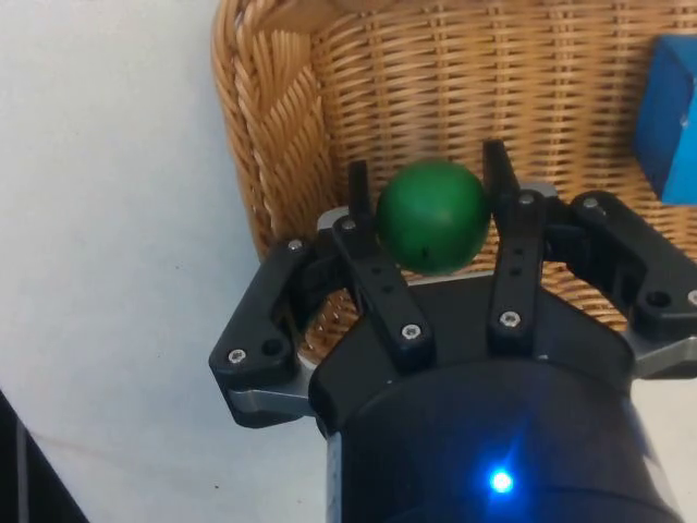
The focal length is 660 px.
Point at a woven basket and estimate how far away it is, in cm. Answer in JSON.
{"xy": [273, 121], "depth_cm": 26.0}
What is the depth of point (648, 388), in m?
0.420
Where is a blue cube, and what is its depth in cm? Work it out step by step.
Pixel: (670, 121)
Edge pixels: (664, 35), (664, 204)
Size in pixels = 204 - 35 = 169 px
Physical size: about 6.8 cm
Depth = focal length * physical size / size in pixels = 660 * 6.8 / 169 = 26.6 cm
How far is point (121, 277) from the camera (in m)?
0.385
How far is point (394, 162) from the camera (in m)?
0.310
